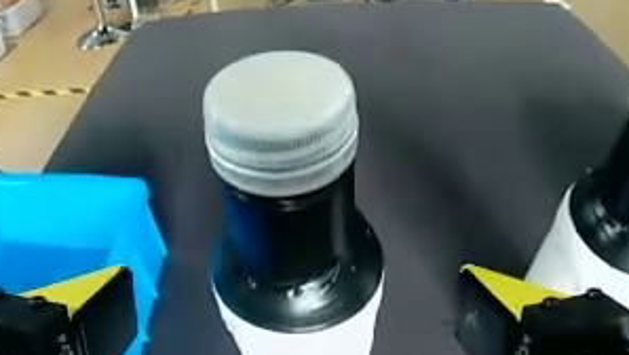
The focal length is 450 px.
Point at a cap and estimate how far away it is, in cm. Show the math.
Position in the image: (281, 110)
Edge pixels: (205, 123), (357, 123)
Size in the image = 357 - 205 = 152 px
Actual size: about 3.7 cm
Depth = focal length * actual size / size in the image = 450 * 3.7 / 152 = 11.0 cm
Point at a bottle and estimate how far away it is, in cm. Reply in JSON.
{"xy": [615, 241], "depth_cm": 13.4}
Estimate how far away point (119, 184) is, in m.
0.261
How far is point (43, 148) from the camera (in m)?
1.593
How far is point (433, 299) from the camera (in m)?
0.265
